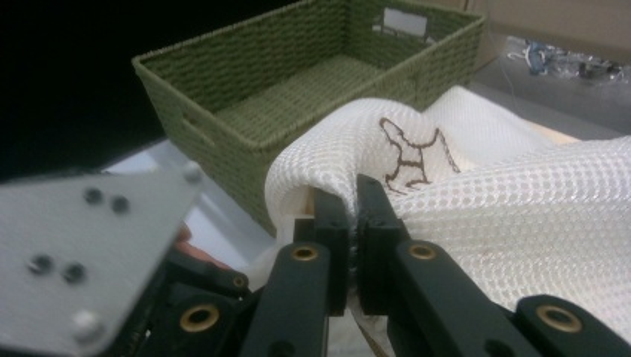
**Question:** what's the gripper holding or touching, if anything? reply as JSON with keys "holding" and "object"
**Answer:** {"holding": true, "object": "white textured mesh fabric"}

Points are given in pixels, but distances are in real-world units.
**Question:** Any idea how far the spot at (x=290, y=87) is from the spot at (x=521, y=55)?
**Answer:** approximately 1801mm

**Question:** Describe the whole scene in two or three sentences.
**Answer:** A dark two-jaw gripper with brass-coloured bushings is pinching a white textured mesh fabric that has a brown animal outline stitched on it. Behind it is an empty green woven basket on a pale surface. The upper left is dark, and some blurry shiny clutter sits at the upper right.

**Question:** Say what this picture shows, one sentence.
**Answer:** A gripper holds up a piece of white mesh cloth in front of an empty green woven basket.

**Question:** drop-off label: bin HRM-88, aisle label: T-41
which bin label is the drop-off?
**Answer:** HRM-88

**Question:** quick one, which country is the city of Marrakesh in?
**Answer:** Morocco

